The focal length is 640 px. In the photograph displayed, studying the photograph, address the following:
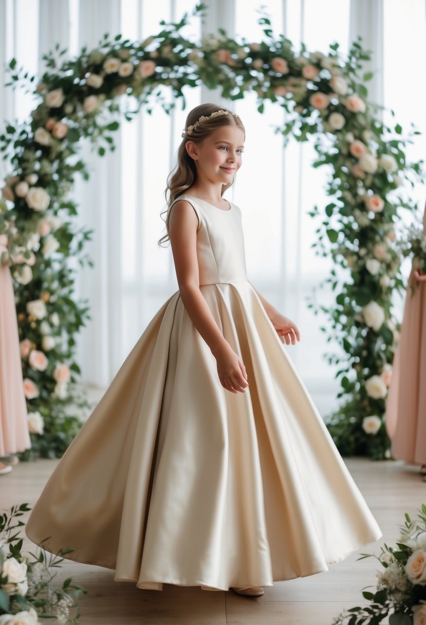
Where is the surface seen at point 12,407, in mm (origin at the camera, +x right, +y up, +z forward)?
(-1045, -497, 3312)

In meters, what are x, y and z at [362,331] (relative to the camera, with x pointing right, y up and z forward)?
(0.87, -0.11, 3.71)

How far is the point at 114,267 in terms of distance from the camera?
5.15 meters

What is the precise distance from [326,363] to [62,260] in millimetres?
2490

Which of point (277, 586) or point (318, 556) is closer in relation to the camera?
point (318, 556)

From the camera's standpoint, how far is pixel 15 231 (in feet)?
11.2

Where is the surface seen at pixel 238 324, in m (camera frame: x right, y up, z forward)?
(0.08, -0.04, 2.06)

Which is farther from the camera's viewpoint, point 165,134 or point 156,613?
point 165,134

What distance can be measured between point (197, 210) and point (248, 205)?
10.0 ft

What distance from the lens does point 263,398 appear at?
1.94 meters

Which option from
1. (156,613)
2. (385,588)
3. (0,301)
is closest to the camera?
(385,588)

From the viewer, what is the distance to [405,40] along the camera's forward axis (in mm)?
4777

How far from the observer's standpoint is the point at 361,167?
3.46 m

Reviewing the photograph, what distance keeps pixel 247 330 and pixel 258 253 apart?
3.14 m

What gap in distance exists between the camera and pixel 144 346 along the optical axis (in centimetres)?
212

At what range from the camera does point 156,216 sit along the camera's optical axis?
5.07m

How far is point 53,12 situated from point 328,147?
8.38 ft

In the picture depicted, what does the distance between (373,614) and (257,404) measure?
67cm

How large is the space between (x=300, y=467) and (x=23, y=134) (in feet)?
8.48

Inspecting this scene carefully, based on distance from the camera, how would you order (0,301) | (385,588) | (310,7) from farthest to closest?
(310,7)
(0,301)
(385,588)

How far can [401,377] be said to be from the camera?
11.0ft

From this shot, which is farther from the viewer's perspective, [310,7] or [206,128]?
[310,7]

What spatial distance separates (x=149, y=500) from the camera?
76.3 inches
